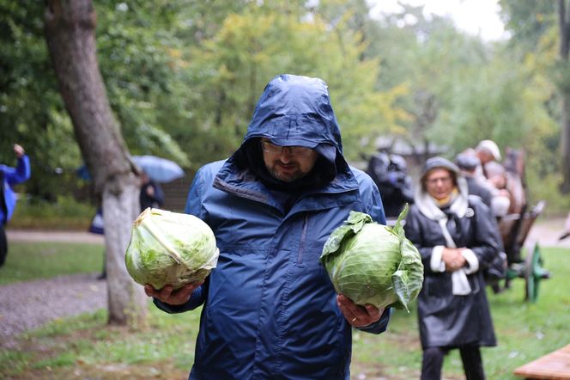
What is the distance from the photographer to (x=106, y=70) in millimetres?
12609

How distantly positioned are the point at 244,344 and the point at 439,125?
3605 centimetres

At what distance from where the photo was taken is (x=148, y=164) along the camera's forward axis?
14688 millimetres

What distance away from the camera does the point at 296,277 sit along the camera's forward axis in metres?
2.75

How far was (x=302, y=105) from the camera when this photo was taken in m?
2.77

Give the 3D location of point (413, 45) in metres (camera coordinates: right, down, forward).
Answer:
(8.10, -9.08, 41.94)

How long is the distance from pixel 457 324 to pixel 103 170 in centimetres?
464

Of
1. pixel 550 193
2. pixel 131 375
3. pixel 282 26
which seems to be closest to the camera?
pixel 131 375

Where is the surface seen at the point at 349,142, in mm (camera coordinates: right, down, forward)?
(2344, -1723, 24016)

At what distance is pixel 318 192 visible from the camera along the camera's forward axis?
283 centimetres

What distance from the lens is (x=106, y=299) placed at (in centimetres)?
1080

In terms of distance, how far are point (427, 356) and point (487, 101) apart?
93.0ft

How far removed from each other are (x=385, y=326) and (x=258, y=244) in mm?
636

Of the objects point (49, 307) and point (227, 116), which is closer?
point (49, 307)

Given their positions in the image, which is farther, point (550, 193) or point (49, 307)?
point (550, 193)

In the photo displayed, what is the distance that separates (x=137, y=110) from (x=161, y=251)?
12263mm

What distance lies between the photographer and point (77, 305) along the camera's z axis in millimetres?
10250

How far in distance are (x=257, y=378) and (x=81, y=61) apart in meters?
6.15

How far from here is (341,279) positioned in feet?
8.39

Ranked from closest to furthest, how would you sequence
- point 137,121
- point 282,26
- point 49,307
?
point 49,307, point 137,121, point 282,26

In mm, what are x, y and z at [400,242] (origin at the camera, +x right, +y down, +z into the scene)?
(472, 212, 2717)

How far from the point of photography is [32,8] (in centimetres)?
1070

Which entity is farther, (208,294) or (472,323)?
(472,323)
